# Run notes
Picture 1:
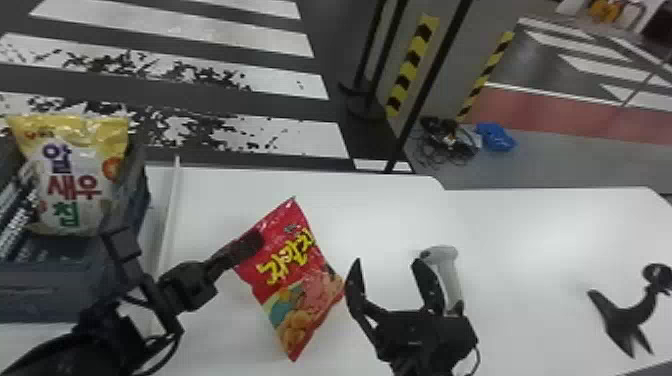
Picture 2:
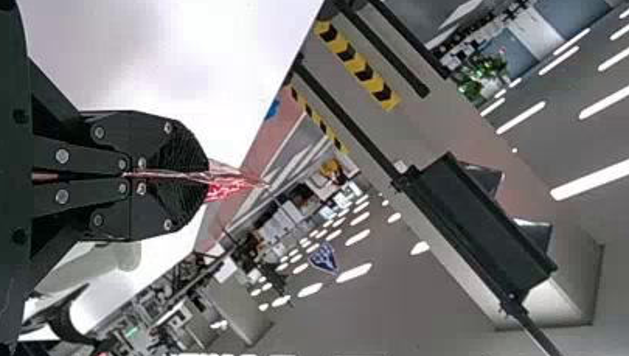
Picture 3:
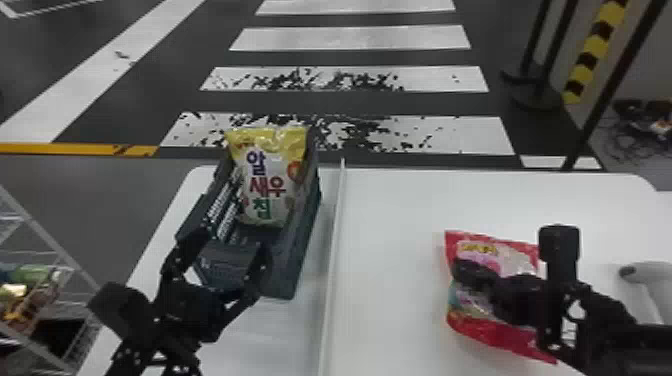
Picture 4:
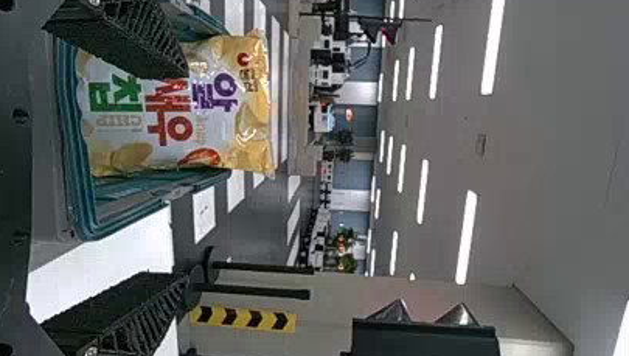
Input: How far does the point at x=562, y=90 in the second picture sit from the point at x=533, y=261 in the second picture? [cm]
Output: 756
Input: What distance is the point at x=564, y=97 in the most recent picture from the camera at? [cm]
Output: 250
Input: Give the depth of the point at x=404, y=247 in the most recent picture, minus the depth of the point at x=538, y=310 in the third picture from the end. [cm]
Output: 547
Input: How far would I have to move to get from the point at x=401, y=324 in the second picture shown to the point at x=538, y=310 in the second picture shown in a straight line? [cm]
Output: 196
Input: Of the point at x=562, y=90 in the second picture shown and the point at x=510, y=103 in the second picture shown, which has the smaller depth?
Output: point at x=562, y=90 in the second picture shown
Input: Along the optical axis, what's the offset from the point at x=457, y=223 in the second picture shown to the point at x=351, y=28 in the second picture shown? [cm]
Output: 79
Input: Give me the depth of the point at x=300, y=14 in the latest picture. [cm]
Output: 606
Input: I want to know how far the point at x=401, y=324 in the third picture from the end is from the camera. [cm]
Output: 405
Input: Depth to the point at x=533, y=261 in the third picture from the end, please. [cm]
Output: 150
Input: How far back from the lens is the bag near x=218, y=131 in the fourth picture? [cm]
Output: 41
